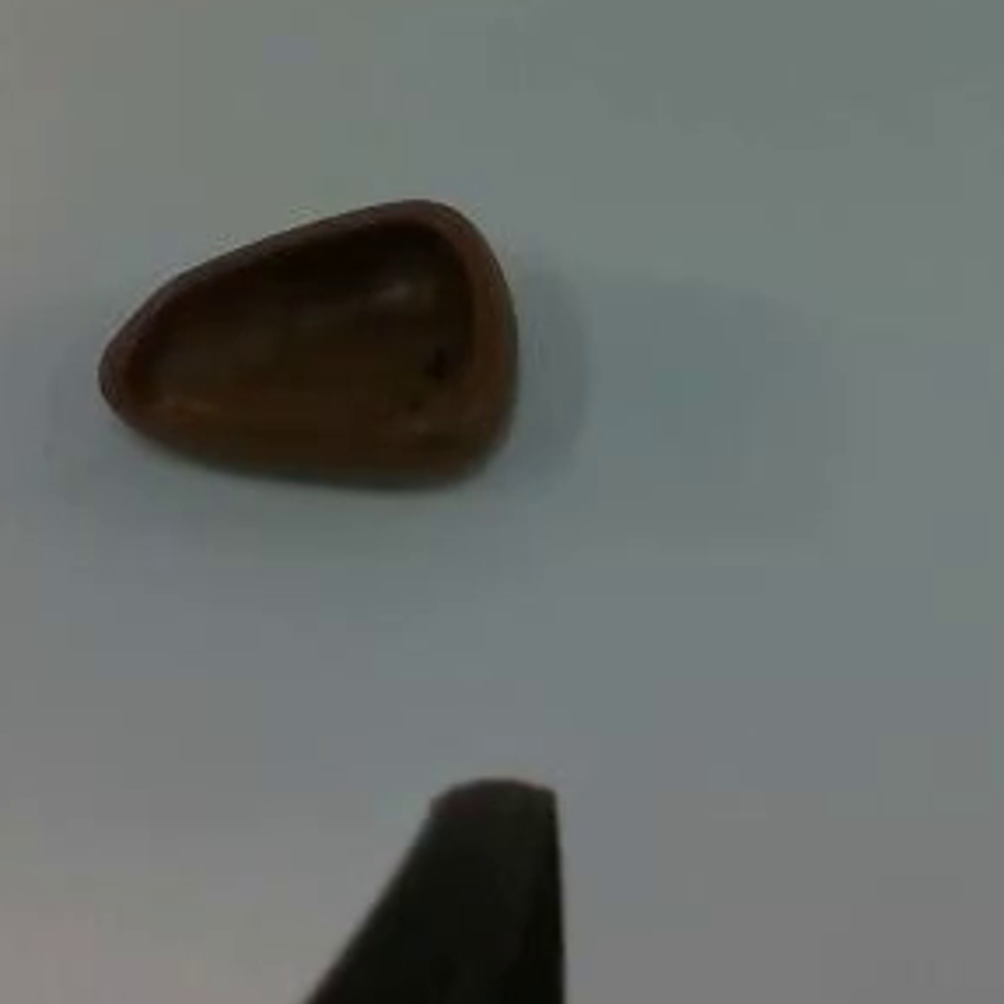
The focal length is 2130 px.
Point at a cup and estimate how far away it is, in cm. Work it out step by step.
Pixel: (320, 341)
Endpoints: (110, 344), (515, 344)
Span in pixels = 515 - 110 = 405 px
Real span: about 9.3 cm
Depth = focal length * real span / span in pixels = 2130 * 9.3 / 405 = 48.9 cm
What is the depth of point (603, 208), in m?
0.539
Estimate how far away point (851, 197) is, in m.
0.540
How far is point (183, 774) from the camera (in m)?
0.435
